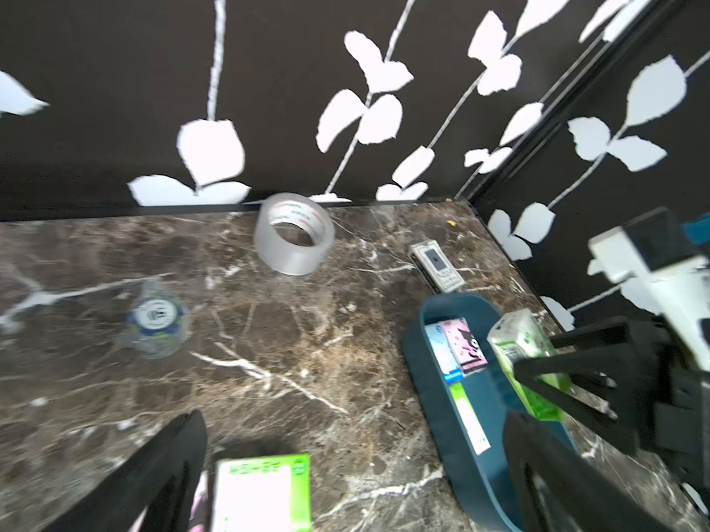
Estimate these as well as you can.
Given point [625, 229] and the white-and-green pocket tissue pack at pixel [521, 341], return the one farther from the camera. The white-and-green pocket tissue pack at pixel [521, 341], I'd say.
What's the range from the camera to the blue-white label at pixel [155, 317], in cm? Approximately 25.2 cm.
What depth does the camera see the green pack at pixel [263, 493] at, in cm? Looks like 24.1 cm.
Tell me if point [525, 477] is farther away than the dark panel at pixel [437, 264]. No.
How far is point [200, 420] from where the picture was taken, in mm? Its depth is about 94 mm.
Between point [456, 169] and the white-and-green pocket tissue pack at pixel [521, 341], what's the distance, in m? 0.503 m or so.
